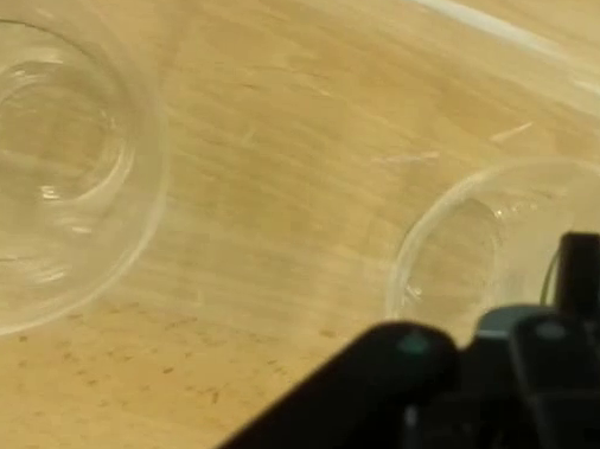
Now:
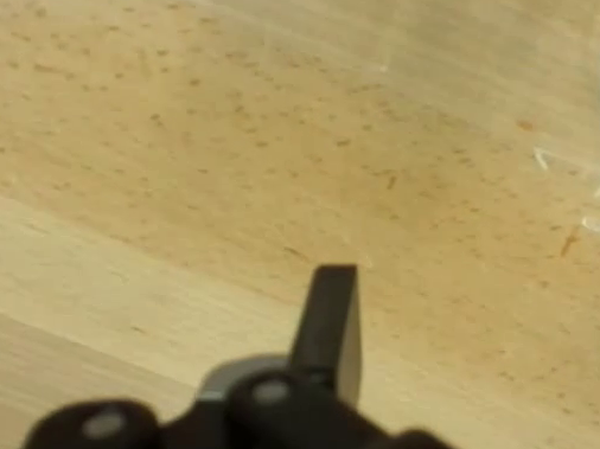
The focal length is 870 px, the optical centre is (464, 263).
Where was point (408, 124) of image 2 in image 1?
[224, 347]
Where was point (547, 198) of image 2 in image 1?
hidden
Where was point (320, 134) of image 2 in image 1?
[145, 366]
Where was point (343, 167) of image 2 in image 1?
[169, 391]
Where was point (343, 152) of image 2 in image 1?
[168, 378]
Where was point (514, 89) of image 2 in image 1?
[312, 305]
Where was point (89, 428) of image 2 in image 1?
on the gripper
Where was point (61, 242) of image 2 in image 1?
out of view
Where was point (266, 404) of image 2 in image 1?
on the gripper
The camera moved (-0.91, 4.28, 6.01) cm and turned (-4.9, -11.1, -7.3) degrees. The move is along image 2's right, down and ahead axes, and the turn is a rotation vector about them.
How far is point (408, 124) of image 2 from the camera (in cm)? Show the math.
Match in image 1: (224, 347)
Lens distortion: small
Corrected for the turn = (224, 347) rotated by (4.9, 11.1, 7.3) degrees = (395, 251)
Shift in y = 251 - 124 = 127 px
Pixels from centre = 251 - 263 = -12 px
Depth = (focal length · move down - pixels from centre · move ahead) / shift = (870 · 4.28 - (-12) · 6.01) / 127 = (3723.6 - (-72.12)) / 127 = 3795.72 / 127 = 29.9 cm
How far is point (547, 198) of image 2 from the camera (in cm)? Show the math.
Match in image 1: hidden, so can't triangulate
Depth ≈ 30.8 cm
